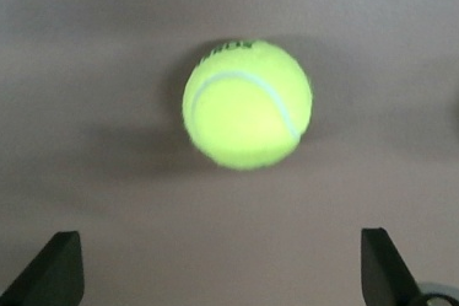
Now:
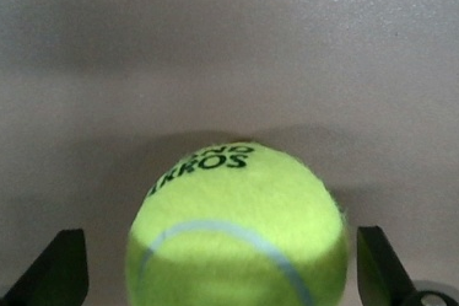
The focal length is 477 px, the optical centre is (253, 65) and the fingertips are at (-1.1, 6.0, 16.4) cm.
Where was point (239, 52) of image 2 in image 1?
out of view
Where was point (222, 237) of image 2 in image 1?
[239, 78]
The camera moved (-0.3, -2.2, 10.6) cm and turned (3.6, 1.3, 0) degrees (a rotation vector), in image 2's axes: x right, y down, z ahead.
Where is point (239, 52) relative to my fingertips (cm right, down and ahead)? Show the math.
Same point in image 1: out of view, so can't triangulate
Estimated depth ≈ 16.8 cm
Right of the camera = (x - centre x) × depth / focal length = (239 - 253) × 16.8 / 477 = -0.5 cm
Down from the camera = (y - centre y) × depth / focal length = (52 - 65) × 16.8 / 477 = -0.5 cm
Offset = (right, down, depth) - fingertips = (-0.5, -0.5, 16.8) - (-1.1, 6.0, 16.4) = (0.6, -6.5, 0.4) cm
Between the fingers? no
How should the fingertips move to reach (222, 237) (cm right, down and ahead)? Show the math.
Same point in image 1: (239, 78)
Lens distortion: small
Corrected for the turn = (239, 78) rotated by (-3.6, -1.3, 0) degrees = (228, 108)
Parallax in y = 108 - 237 = -129 px
Pixels from centre = 108 - 65 = 43 px
Depth = (focal length × move down - pixels from centre × move ahead) / parallax = (477 × (-2.2) - 43 × 10.6) / (-129) = (-1049.4 - 455.8) / (-129) = -1505.2 / (-129) = 11.7 cm
Right of the camera = (x - centre x) × depth / focal length = (222 - 253) × 11.7 / 477 = -0.8 cm
Down from the camera = (y - centre y) × depth / focal length = (237 - 65) × 11.7 / 477 = 4.2 cm
Offset = (right, down, depth) - fingertips = (-0.8, 4.2, 11.7) - (-1.1, 6.0, 16.4) = (0.3, -1.8, -4.7) cm
Between the fingers? no
